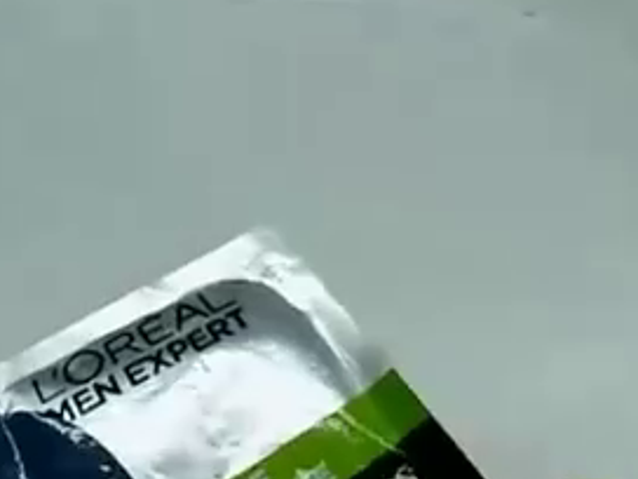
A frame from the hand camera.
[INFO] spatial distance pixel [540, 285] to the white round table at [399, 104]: 10.7 centimetres
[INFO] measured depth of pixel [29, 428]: 11.1 centimetres
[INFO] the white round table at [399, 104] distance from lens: 23.1 centimetres
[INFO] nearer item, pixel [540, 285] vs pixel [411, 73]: pixel [540, 285]
